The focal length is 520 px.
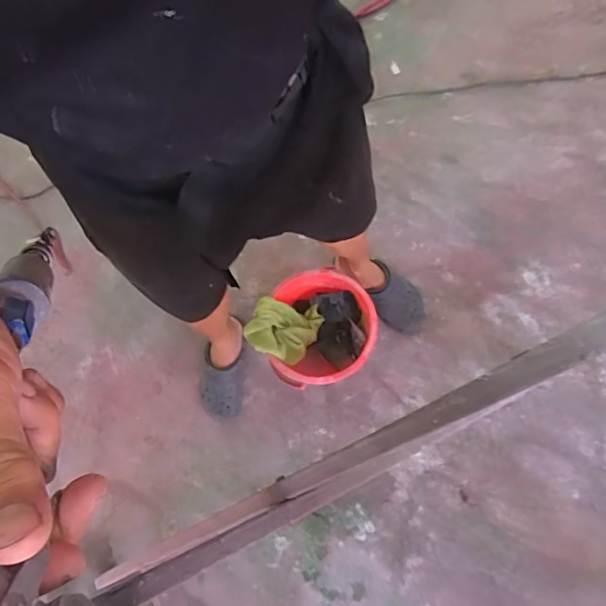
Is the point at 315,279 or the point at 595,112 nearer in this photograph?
the point at 315,279

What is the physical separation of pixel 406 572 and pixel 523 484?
0.339 meters

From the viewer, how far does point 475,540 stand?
1.184m

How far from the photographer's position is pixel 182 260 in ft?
1.970

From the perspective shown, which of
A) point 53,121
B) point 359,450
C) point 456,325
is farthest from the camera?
point 456,325

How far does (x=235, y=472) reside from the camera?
1.289m

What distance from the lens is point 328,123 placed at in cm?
58.2

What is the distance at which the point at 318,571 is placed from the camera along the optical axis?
119.4cm

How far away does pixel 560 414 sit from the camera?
1.250 metres

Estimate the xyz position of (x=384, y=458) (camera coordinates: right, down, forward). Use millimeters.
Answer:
(131, 252, 832)

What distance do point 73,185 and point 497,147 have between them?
50.34 inches

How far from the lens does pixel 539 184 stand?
1.430 meters

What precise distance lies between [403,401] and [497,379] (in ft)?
2.795

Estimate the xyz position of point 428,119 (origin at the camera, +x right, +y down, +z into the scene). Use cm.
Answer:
(35.4, -51.4, 151.2)

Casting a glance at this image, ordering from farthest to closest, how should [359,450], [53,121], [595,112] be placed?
1. [595,112]
2. [359,450]
3. [53,121]

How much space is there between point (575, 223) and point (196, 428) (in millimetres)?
1116

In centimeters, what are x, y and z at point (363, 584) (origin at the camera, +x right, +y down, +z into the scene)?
(14.1, 65.7, 118.5)

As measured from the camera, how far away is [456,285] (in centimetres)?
136.2

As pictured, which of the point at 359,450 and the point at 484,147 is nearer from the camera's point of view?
the point at 359,450

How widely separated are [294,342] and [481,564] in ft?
2.157

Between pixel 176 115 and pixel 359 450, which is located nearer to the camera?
pixel 176 115

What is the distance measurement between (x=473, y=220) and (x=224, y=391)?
0.803 m

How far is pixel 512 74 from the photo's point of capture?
5.194ft
